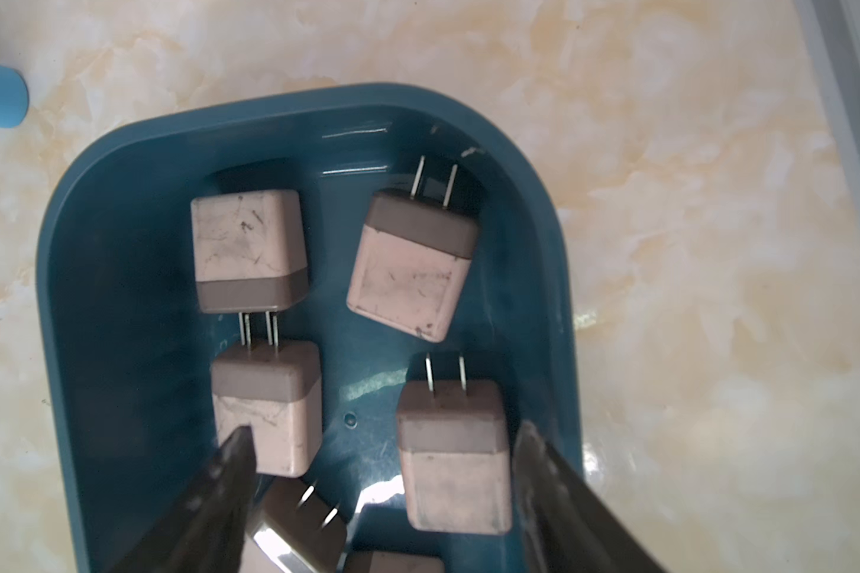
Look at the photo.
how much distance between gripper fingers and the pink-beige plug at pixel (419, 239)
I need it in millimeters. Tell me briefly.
70 millimeters from the fingertips.
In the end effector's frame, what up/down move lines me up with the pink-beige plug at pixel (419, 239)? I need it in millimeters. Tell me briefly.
The gripper should go 23 millimeters up.
